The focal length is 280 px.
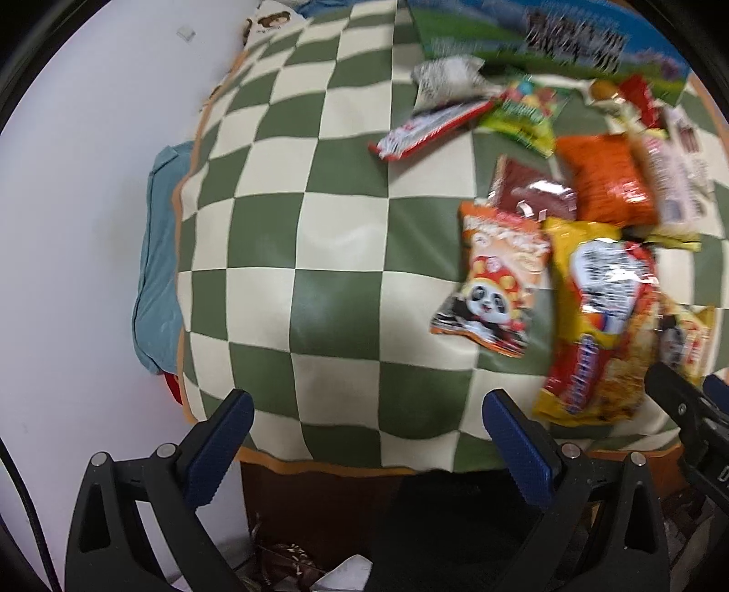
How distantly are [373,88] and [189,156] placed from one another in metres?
0.685

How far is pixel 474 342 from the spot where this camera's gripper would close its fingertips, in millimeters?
102

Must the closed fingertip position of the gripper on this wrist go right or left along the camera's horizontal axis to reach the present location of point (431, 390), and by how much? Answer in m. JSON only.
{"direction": "right", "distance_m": 0.050}

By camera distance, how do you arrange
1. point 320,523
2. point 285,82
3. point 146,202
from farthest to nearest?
point 320,523
point 146,202
point 285,82

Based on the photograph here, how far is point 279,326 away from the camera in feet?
0.752

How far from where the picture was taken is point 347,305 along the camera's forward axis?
0.714ft

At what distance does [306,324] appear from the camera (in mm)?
224

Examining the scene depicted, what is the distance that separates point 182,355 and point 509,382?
39.9 cm

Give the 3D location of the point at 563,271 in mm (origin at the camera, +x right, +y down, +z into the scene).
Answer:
(146, -27, 169)

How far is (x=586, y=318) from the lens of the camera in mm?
154

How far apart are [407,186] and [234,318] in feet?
0.640

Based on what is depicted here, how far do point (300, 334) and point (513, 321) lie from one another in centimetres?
16.7

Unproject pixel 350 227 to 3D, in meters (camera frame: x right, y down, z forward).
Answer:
(-0.013, -0.065, 0.219)

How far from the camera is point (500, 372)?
19.1cm

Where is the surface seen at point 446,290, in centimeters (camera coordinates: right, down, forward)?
(6.0, -1.3, 20.3)

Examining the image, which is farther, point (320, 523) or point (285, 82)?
point (320, 523)

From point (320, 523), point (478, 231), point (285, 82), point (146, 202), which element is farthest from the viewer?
point (320, 523)

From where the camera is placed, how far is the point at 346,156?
22.5cm

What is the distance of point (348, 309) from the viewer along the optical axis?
0.713ft

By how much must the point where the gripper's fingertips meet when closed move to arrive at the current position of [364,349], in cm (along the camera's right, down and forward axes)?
(-0.2, -0.2, 8.5)

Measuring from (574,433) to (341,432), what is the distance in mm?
212

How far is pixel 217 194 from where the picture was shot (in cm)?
25.3

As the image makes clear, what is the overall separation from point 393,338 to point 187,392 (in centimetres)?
30.4

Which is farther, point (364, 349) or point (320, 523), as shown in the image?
point (320, 523)

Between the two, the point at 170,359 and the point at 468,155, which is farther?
the point at 170,359

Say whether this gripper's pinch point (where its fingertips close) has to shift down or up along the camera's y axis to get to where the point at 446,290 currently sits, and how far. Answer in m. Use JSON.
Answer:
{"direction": "up", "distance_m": 0.048}

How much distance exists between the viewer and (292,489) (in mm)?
1058
